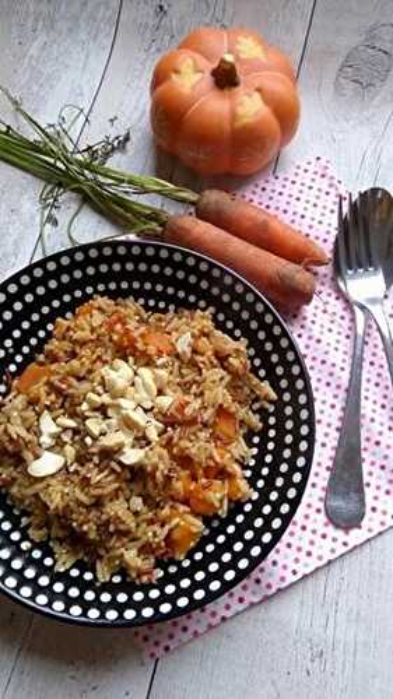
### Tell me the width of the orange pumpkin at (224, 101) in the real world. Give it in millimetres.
About 92 mm, judging by the image.

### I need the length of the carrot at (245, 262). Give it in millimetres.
Maybe 98 mm.

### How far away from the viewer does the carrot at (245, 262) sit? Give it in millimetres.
I'd say 984 mm.

